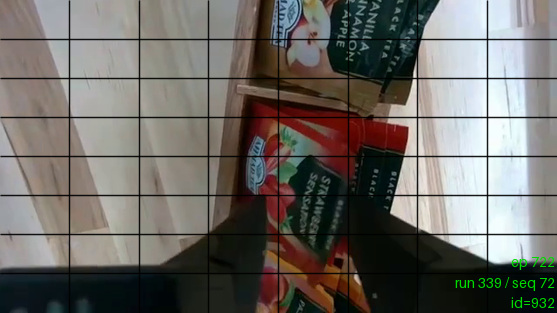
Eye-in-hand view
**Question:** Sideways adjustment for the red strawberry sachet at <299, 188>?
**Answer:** Left by 0.3 centimeters

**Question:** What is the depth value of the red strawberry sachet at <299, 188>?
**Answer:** 13.5 centimeters

